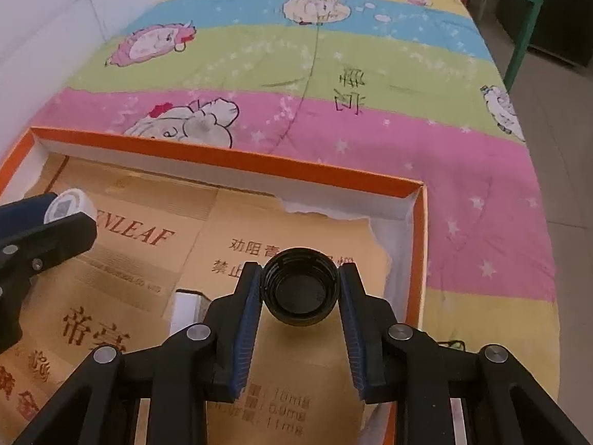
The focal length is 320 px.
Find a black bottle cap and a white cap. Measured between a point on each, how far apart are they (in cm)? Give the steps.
Black bottle cap: pixel (301, 294), depth ≈ 11.2 cm
White cap: pixel (69, 207), depth ≈ 12.7 cm
Difference across the image ≈ 12.0 cm
Depth difference = 12.7 − 11.2 = 1.5 cm
Straight-line distance = √(difference across the image² + depth difference²) = √(12.0² + 1.5²) = 12.1 cm
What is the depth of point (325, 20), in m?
0.324
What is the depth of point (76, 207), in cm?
12.7
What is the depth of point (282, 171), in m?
0.163
